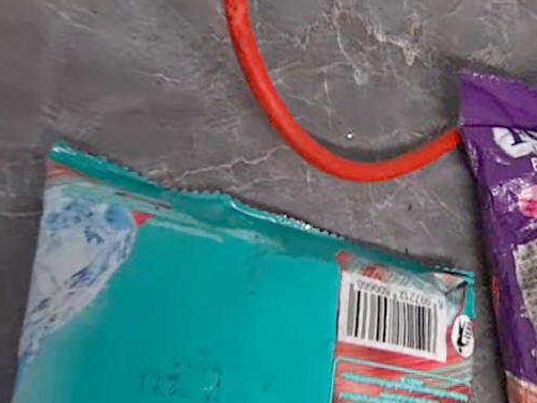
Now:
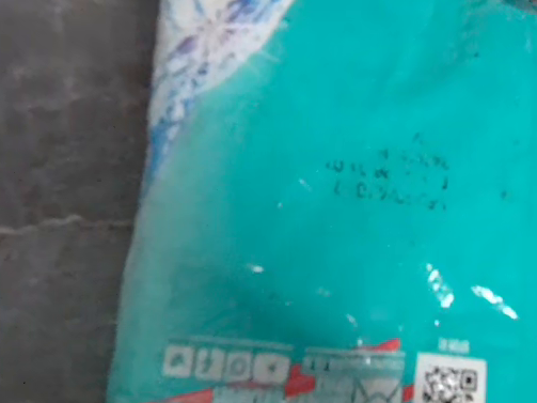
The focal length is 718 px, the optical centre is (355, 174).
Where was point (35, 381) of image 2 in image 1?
out of view
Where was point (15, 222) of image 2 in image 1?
out of view
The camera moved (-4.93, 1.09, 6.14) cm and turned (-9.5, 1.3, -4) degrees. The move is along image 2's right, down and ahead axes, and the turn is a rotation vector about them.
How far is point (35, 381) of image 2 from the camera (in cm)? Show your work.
Match in image 1: out of view, so can't triangulate
Depth by eye ≈ 9.8 cm
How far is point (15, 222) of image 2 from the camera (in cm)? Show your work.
Match in image 1: out of view, so can't triangulate
Depth by eye ≈ 9.8 cm
